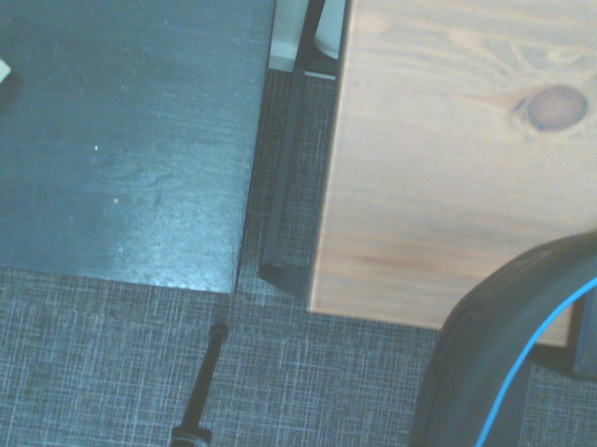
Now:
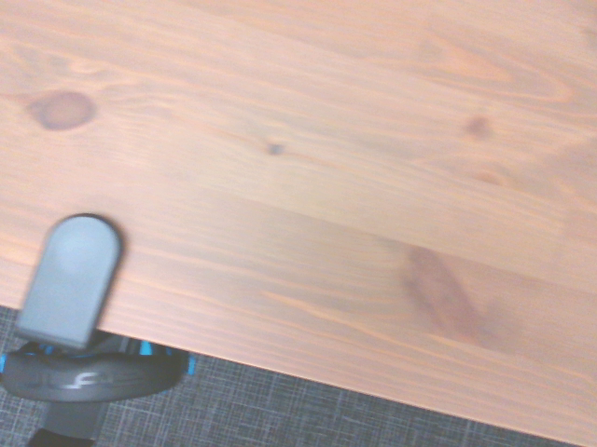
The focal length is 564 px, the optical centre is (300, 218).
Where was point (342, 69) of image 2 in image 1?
out of view
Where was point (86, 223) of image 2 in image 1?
out of view
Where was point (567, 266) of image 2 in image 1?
out of view
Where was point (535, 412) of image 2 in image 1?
out of view
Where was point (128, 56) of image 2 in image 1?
out of view
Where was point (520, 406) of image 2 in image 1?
out of view
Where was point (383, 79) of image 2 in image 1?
out of view
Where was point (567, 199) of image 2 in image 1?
out of view
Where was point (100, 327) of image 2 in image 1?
out of view
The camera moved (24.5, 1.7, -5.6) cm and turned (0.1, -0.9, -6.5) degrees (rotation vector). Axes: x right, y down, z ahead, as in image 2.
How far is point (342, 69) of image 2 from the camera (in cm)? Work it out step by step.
Match in image 1: out of view, so can't triangulate
Estimated depth ≈ 31.9 cm
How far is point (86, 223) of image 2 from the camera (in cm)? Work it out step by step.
Match in image 1: out of view, so can't triangulate
Estimated depth ≈ 29.4 cm
